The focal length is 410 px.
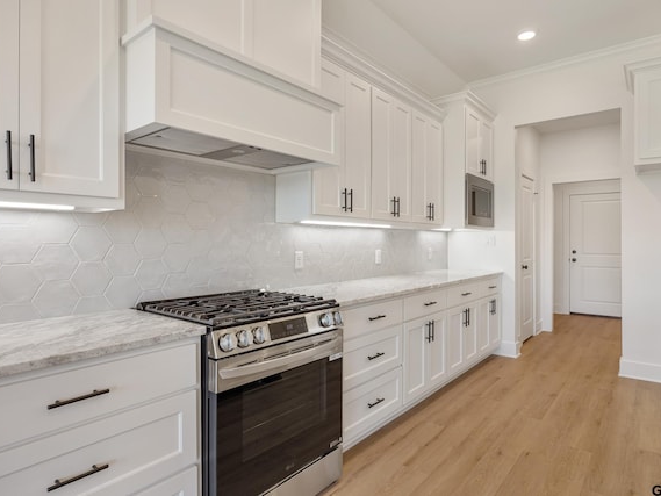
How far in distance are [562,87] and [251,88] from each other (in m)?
3.60

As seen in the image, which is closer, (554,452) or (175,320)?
(175,320)

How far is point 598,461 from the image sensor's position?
89.8 inches

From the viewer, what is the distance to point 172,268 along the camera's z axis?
211 cm

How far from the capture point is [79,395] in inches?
48.8

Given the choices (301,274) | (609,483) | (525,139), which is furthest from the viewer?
(525,139)

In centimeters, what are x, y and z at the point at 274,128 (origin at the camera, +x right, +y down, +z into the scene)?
(-26, -56, 192)

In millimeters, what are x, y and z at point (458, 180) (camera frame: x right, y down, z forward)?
(1242, -654, 3922)

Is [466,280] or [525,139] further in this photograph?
[525,139]

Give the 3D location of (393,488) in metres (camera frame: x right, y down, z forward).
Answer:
(0.32, 1.22, 2.05)

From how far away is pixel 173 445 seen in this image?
4.87 feet

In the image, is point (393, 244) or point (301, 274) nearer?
point (301, 274)

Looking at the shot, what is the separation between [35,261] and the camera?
5.43 feet

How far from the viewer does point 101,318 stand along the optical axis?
169 cm

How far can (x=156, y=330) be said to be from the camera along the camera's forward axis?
57.7 inches

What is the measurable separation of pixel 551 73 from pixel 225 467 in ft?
14.8

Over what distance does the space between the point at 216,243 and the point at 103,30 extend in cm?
111

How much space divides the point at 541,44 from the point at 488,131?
3.05 ft

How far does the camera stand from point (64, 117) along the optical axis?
145 cm

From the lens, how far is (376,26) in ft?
10.4

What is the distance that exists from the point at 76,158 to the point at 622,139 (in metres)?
4.29

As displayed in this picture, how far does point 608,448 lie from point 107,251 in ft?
9.79

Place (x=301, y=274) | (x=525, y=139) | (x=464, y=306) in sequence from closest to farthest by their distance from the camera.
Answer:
(x=301, y=274)
(x=464, y=306)
(x=525, y=139)
